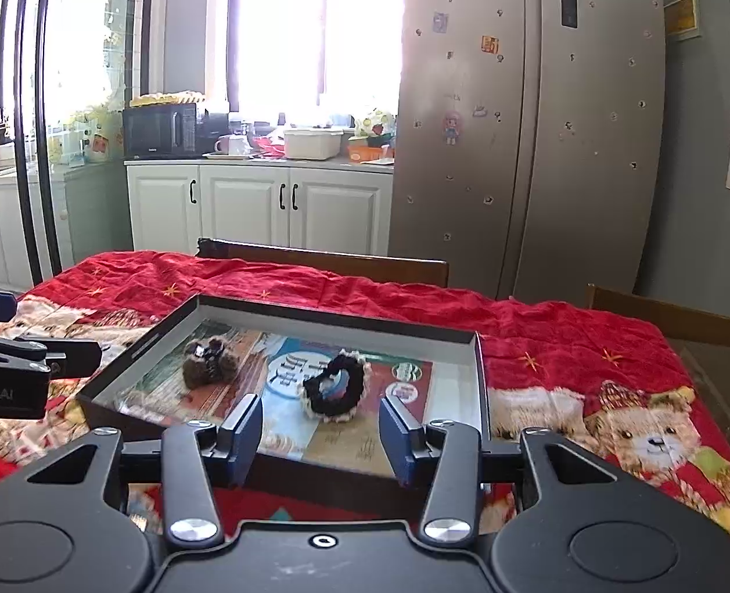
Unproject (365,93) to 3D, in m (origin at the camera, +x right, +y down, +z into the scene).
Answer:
(0.017, -1.023, 2.025)

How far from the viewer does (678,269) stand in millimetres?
1141

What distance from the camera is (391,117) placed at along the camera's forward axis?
72.48 inches

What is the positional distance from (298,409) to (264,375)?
0.060 meters

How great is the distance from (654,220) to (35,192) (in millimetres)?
2518

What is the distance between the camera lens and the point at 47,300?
0.502 metres

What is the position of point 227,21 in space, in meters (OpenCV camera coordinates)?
(-0.723, -1.541, 1.970)

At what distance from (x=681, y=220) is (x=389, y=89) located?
1.470 m

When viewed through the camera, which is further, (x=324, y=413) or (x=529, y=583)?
(x=324, y=413)

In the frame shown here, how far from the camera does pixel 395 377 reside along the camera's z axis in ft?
1.358

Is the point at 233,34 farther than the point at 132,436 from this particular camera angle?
Yes

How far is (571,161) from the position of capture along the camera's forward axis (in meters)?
1.239

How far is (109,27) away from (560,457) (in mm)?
2567

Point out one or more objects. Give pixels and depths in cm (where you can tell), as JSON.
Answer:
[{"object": "black scrunchie", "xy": [334, 387], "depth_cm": 37.2}, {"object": "brown hair clip", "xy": [209, 363], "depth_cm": 37.6}, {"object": "printed sheet", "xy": [372, 427]}]

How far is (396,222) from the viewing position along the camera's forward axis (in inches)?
56.29

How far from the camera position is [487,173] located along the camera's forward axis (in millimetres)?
1307

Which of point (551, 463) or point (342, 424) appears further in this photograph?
point (342, 424)

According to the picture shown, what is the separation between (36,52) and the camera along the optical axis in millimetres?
1200
